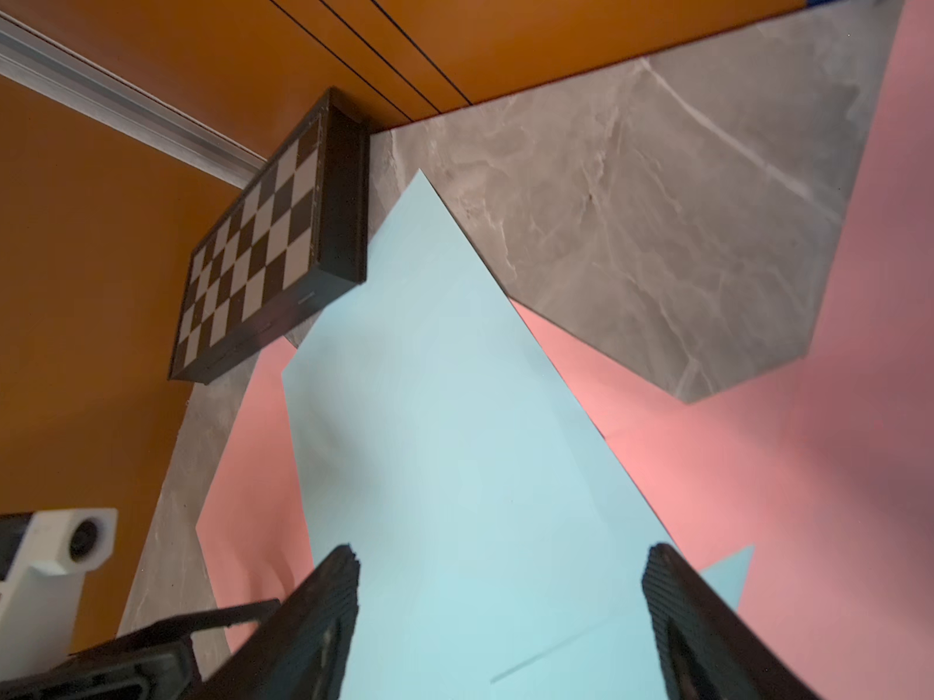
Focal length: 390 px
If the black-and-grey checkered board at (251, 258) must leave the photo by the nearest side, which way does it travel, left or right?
left
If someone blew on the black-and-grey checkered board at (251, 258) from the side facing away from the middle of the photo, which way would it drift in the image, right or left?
right
